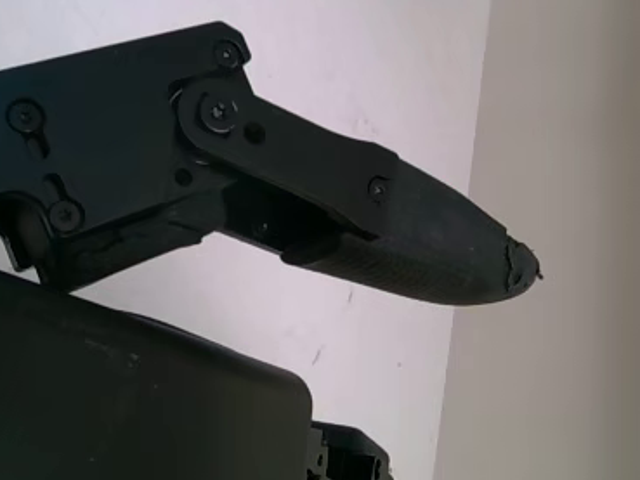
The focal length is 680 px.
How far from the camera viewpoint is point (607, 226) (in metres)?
0.54

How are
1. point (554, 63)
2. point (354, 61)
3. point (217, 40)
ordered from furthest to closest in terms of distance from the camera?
point (554, 63) → point (354, 61) → point (217, 40)

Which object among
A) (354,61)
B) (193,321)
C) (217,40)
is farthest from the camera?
(354,61)

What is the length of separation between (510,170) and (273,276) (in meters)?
0.30

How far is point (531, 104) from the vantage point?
0.59m

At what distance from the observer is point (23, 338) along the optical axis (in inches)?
2.42

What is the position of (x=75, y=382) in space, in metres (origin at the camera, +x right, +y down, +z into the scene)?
(-0.024, 0.014, 0.065)

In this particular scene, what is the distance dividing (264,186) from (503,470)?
485 mm

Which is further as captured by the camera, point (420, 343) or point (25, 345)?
point (420, 343)

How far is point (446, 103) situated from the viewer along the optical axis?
1.770ft

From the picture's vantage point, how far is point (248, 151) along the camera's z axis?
85 millimetres

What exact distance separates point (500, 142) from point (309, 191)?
525 millimetres

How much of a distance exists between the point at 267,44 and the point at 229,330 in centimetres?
13.9

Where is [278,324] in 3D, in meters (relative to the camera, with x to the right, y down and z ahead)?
(-0.022, 0.044, 0.355)

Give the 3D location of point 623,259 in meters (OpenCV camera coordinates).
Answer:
(0.227, 0.014, 0.530)

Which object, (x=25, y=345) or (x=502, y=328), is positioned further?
(x=502, y=328)

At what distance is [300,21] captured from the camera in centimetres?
35.6

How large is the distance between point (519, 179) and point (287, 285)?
0.944 ft

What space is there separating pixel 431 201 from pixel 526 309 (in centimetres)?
46.7

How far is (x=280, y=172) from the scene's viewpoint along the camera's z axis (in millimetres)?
88

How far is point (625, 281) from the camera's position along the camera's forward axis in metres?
0.53

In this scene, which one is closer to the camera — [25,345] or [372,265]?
[25,345]

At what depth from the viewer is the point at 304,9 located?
0.36m
